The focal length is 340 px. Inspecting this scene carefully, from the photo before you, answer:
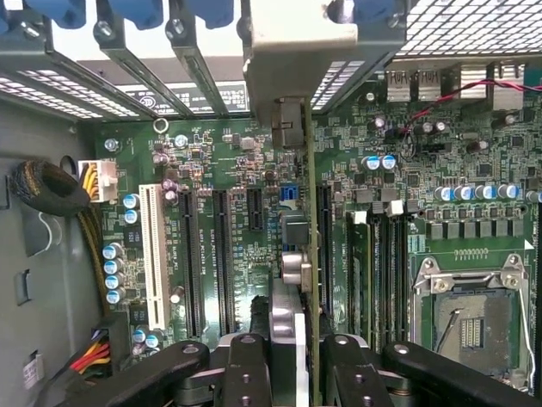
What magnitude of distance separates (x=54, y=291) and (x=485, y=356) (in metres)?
0.260

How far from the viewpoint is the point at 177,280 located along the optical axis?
0.208 metres

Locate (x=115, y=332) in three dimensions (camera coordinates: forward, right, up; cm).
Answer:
(19.2, -8.9, -7.4)

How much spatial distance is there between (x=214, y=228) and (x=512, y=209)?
18.7 centimetres

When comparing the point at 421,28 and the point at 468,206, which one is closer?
the point at 421,28

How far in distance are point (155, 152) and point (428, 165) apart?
168 millimetres

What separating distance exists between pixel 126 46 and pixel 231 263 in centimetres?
13.9

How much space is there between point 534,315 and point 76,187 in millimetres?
285

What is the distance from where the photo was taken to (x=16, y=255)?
0.145 metres

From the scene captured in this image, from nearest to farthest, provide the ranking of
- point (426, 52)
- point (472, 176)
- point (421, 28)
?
point (421, 28), point (426, 52), point (472, 176)

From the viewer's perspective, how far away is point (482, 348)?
217 mm

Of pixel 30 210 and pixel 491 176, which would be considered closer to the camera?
pixel 30 210

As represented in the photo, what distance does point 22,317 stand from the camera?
0.147 meters

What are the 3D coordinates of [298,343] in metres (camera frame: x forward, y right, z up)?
(0.108, 0.009, -0.045)

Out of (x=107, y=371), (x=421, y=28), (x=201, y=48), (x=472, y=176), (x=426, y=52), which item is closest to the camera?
(x=201, y=48)

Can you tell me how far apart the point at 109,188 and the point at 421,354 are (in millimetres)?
173

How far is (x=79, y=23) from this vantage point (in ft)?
0.300

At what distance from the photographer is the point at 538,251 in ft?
0.709

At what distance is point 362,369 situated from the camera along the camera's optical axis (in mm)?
86

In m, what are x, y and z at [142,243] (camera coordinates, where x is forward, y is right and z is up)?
(0.203, -0.077, -0.024)

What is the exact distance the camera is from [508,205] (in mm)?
213

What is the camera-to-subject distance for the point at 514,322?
217 mm
